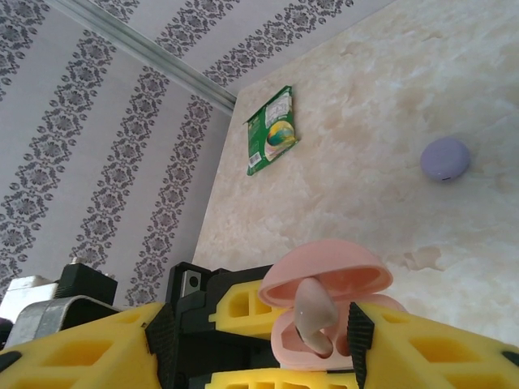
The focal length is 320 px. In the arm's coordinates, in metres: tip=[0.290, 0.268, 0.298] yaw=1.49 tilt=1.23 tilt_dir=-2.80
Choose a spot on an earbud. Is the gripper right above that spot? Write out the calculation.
Earbud: at (316, 314)
Spot straight below the gripper: (299, 325)
Error right in the image ≈ 0.009 m
Error up in the image ≈ 0.001 m
Image right, in the arm's axes = (cos(yaw), sin(yaw)) = (cos(1.49), sin(1.49)) = (0.081, 0.997)
Image up, in the arm's axes = (-sin(yaw), cos(yaw)) = (-0.997, 0.081)
Move = error right * image right + error up * image up = 0.009 * (0.081, 0.997) + 0.001 * (-0.997, 0.081) = (0.000, 0.009) m
Target = tip + move = (0.290, 0.268) + (0.000, 0.009) = (0.290, 0.277) m
Distance to move = sqrt(0.000^2 + 0.009^2) = 0.009 m
Lined up (within 0.02 m)? 0.009 < 0.02, so yes
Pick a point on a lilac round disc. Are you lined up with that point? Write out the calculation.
Lilac round disc: at (446, 158)
Spot straight below the gripper: (299, 325)
Error right in the image ≈ 0.008 m
Error up in the image ≈ 0.201 m
Image right, in the arm's axes = (cos(yaw), sin(yaw)) = (cos(1.49), sin(1.49)) = (0.081, 0.997)
Image up, in the arm's axes = (-sin(yaw), cos(yaw)) = (-0.997, 0.081)
Move = error right * image right + error up * image up = 0.008 * (0.081, 0.997) + 0.201 * (-0.997, 0.081) = (-0.200, 0.024) m
Target = tip + move = (0.290, 0.268) + (-0.200, 0.024) = (0.090, 0.292) m
Distance to move = sqrt((-0.200)^2 + 0.024^2) = 0.201 m
Lined up (within 0.02 m)? 0.201 >= 0.02, so no
